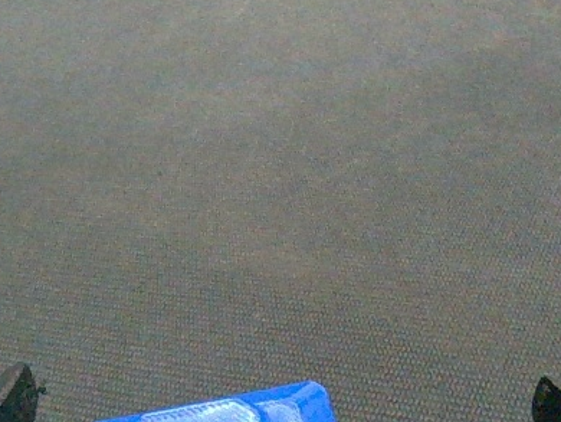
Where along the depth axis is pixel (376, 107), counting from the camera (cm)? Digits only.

32.9

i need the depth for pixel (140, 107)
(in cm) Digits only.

34.9

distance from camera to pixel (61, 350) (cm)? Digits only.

20.3

